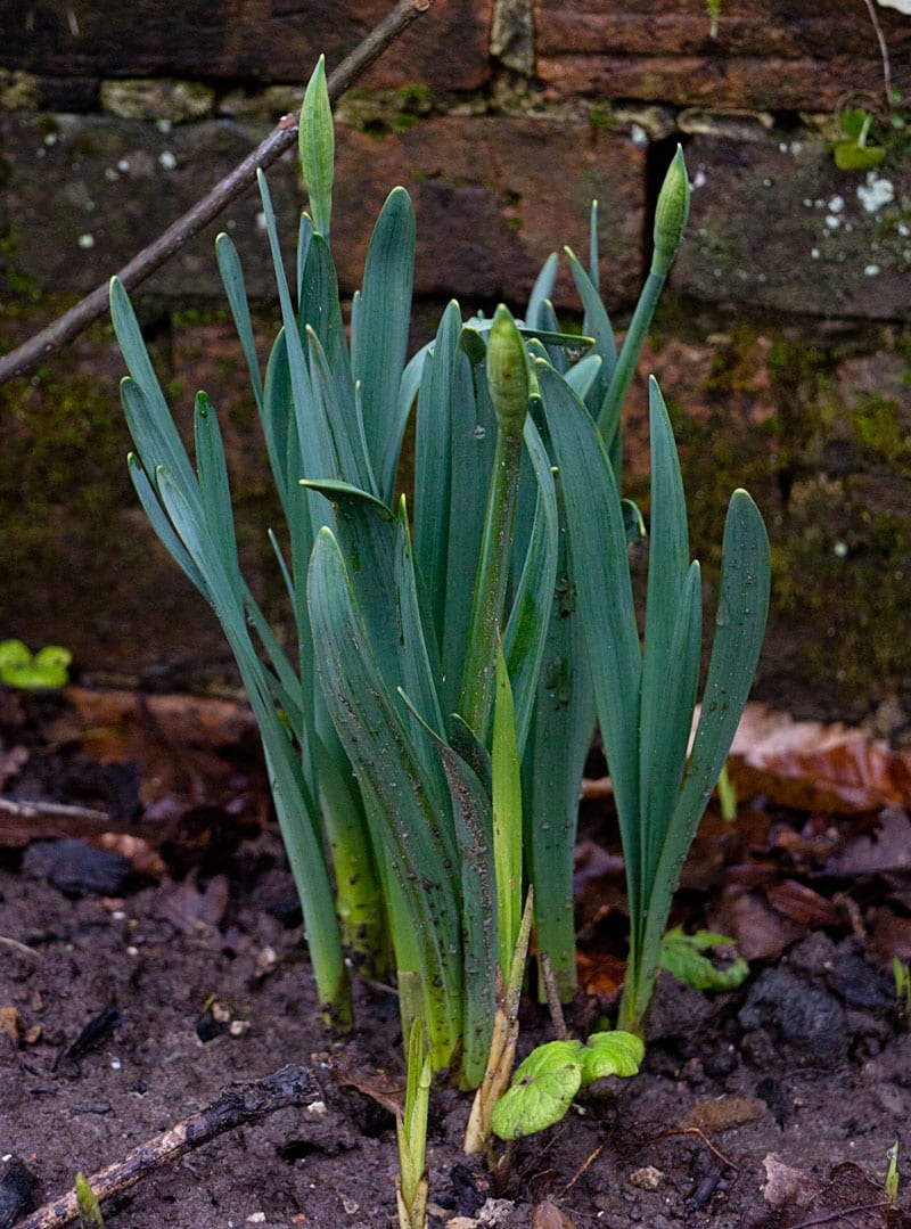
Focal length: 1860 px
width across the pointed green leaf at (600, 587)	0.025 meters
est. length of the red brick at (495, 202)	0.204 meters
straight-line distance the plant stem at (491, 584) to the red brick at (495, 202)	0.501 meters
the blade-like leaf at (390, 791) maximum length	0.249 meters
